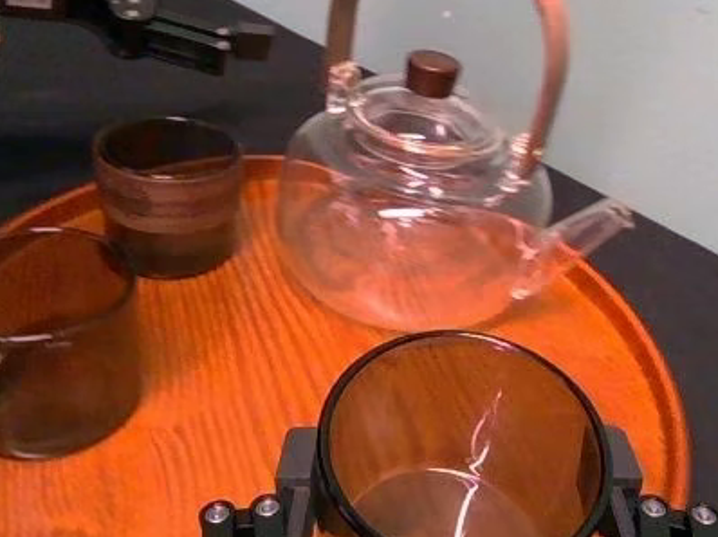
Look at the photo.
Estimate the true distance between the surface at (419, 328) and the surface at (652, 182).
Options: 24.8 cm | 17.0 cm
24.8 cm

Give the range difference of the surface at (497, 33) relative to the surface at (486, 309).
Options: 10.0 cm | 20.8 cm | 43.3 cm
20.8 cm

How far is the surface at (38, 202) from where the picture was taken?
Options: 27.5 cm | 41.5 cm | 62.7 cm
41.5 cm

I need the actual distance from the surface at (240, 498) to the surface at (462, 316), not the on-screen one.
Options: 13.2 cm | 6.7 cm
13.2 cm

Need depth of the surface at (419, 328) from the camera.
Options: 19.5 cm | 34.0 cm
34.0 cm

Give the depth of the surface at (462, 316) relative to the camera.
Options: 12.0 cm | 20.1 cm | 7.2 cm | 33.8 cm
33.8 cm

